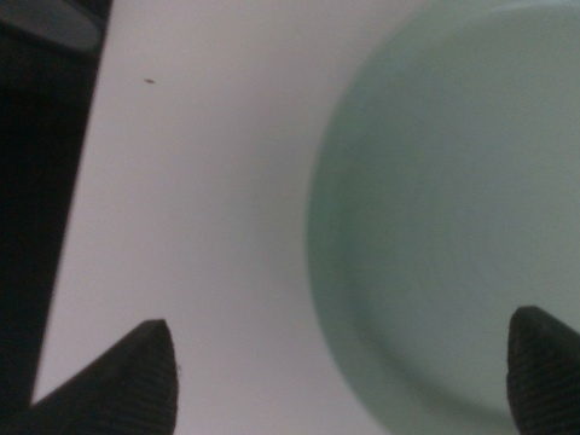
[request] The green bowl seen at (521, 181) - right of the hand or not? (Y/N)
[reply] Y
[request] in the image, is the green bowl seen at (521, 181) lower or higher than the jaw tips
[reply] higher
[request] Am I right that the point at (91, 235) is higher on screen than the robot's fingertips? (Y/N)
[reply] Y
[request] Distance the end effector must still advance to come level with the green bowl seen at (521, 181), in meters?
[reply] 0.100 m
